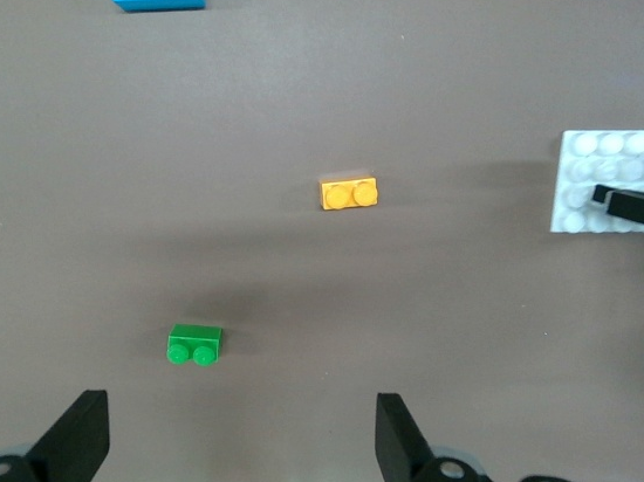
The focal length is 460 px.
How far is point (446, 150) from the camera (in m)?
0.554
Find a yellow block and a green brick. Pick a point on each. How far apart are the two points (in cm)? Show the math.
Yellow block: at (348, 193), depth: about 52.4 cm
Green brick: at (190, 342), depth: about 56.8 cm
Gap across the image: about 26.4 cm
Depth gap = 56.8 - 52.4 = 4.4 cm
Total distance = sqrt(gap across the image^2 + depth gap^2) = sqrt(26.4^2 + 4.4^2) = 26.8 cm
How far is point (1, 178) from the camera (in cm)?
55.3
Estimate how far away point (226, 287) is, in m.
0.589
